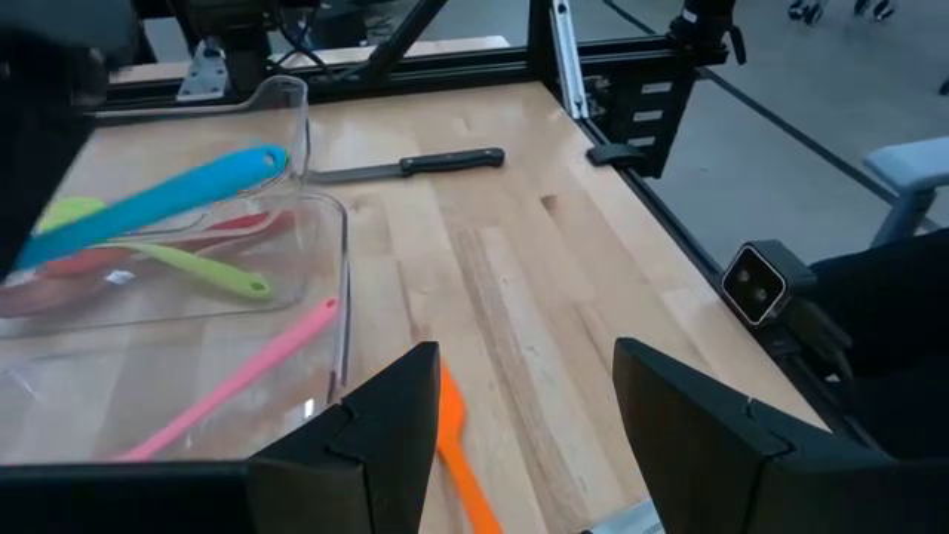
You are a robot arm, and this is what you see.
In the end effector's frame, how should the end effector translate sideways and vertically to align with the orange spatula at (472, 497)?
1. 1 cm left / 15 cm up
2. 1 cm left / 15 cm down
2
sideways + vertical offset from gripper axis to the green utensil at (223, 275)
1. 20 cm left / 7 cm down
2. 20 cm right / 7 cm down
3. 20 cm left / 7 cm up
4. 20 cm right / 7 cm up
1
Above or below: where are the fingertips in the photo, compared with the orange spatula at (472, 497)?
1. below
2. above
2
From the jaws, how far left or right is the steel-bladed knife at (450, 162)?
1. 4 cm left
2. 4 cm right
1
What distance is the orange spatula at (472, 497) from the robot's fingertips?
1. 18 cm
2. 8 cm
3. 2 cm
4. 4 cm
1
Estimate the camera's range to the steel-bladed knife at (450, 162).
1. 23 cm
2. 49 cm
2
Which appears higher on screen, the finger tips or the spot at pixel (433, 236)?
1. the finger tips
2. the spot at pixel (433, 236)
2
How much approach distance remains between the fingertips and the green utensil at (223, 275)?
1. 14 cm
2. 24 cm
2
